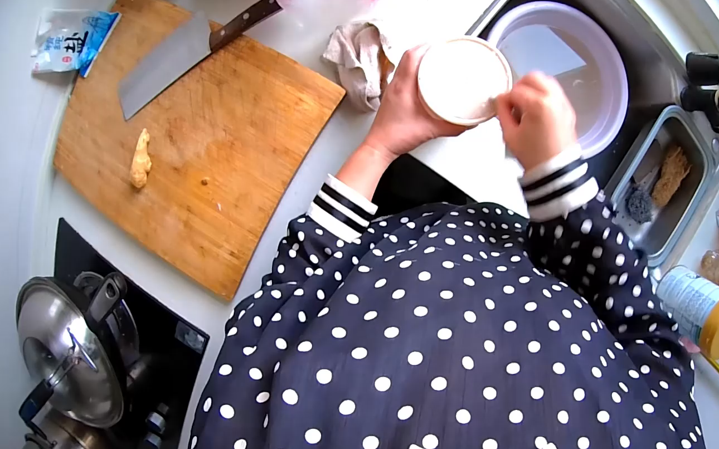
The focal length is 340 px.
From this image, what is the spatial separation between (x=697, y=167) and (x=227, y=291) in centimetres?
99.3

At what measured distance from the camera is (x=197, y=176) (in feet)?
1.48

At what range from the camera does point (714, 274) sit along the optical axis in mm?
417

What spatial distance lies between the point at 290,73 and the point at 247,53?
0.07m

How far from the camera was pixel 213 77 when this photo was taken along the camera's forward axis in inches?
16.65

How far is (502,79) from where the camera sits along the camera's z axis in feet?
1.03

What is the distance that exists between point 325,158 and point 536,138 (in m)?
0.30

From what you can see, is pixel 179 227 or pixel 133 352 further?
pixel 133 352

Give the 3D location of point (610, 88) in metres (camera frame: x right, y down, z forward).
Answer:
(0.506, -0.315, 0.539)

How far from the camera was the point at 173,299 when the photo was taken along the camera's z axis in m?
0.56

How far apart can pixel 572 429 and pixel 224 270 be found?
476 mm

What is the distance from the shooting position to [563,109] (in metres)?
0.25

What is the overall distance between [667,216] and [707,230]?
0.11 meters

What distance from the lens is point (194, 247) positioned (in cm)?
47.9

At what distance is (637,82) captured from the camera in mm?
523

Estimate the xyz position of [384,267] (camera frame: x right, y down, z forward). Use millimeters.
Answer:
(19, 33, 262)

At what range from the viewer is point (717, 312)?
31.9cm

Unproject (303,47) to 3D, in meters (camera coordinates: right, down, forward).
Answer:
(-0.091, -0.256, 0.445)

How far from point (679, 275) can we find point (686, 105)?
0.37 m
